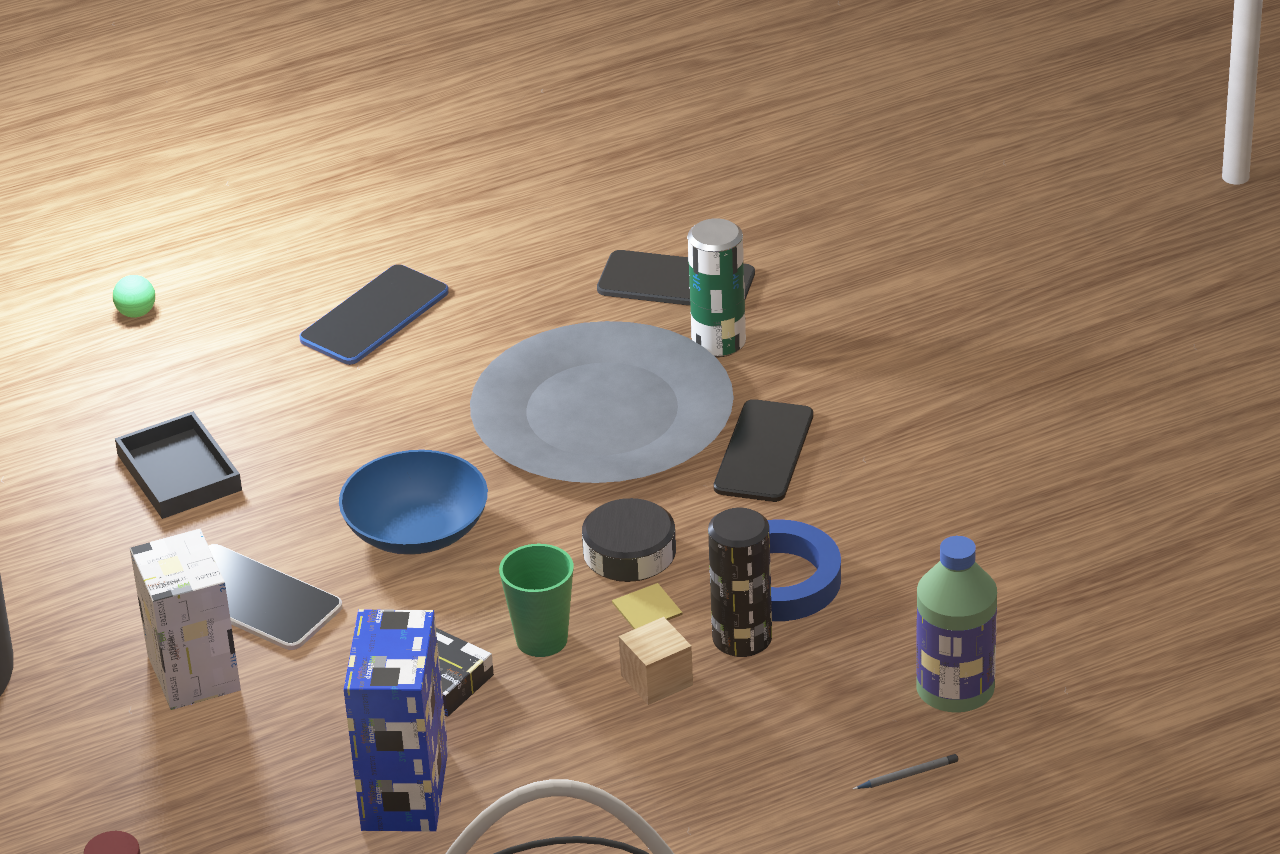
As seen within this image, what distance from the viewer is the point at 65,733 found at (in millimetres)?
3133

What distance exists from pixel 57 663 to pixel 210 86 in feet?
3.098

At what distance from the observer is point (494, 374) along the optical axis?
11.457 feet

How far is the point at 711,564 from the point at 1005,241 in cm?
68.6

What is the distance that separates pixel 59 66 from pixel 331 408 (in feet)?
2.376

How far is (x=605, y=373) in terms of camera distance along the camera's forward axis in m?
3.501

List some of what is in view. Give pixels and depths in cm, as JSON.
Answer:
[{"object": "plate", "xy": [601, 402], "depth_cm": 346.5}, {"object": "tile", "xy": [646, 606], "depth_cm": 322.9}]

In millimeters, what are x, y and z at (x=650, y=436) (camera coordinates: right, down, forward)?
(10, 9, 3421)

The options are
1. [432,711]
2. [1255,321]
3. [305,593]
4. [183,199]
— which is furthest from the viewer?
[183,199]

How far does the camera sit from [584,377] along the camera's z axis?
349.8 centimetres

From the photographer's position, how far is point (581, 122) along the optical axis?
385.9 centimetres

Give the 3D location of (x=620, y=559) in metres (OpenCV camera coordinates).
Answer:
(-0.018, 0.119, 3.240)

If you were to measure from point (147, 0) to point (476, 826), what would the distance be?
5.568 ft

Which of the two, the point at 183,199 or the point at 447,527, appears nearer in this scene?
the point at 447,527

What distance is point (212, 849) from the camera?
9.885 feet

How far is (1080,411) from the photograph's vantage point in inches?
135.05

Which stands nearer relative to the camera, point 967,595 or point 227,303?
point 967,595

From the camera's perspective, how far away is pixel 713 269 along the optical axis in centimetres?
345.1
